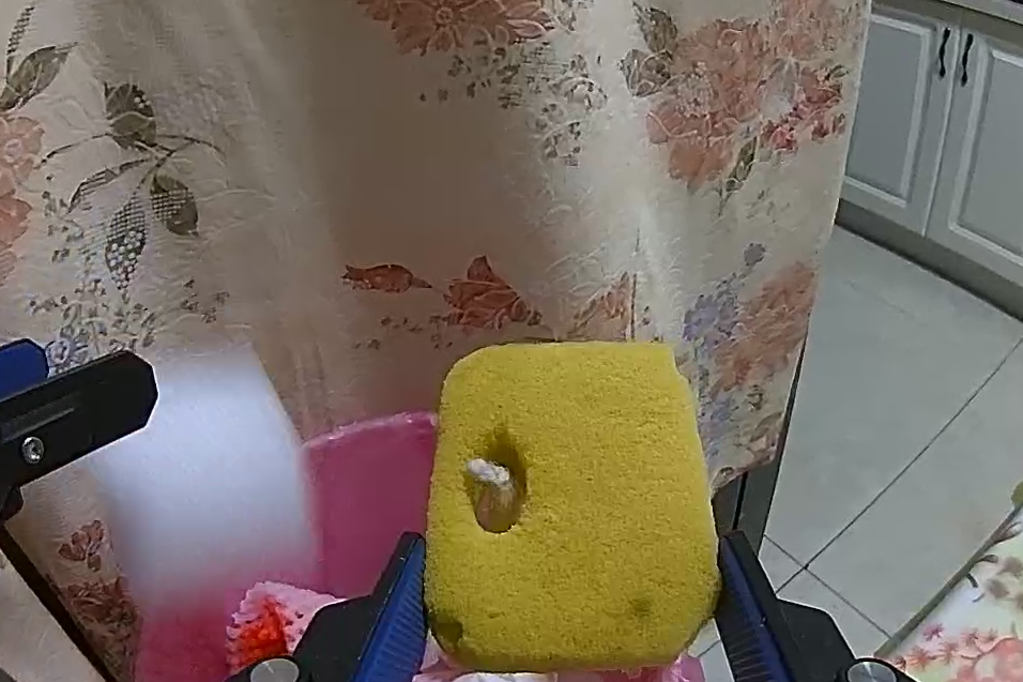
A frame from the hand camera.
Q: Which way along the image's horizontal axis does the yellow sponge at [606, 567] need to go to meet the floral cloth at [362, 31]? Reply with left or right.
A: Left
Q: Is the yellow sponge narrow enough for a parallel gripper with a 2 cm stroke?
A: No
Q: quick one: in the image, would the floral cloth at [362, 31] go down or up to get to the pink bag at [373, 466]?
A: Down
Q: relative to the camera, is the yellow sponge farther or closer than the floral cloth at [362, 31]?
A: Closer
